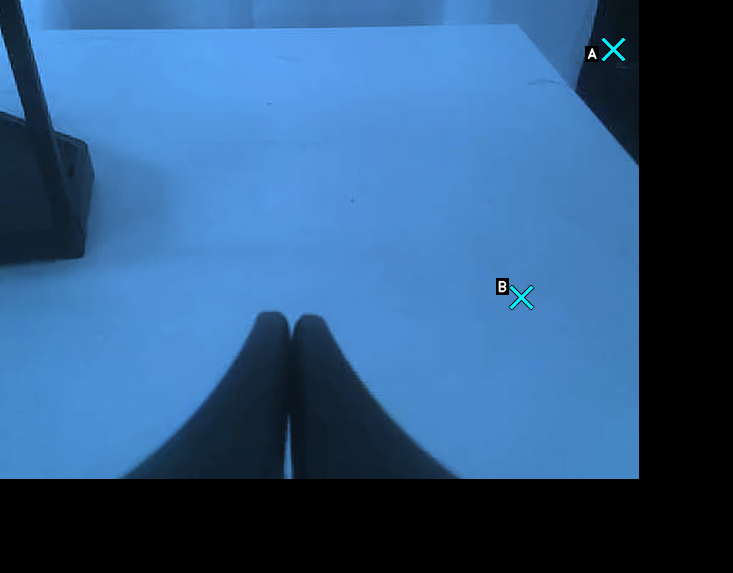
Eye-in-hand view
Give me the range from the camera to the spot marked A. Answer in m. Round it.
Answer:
1.93
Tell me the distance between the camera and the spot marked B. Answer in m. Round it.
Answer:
0.35
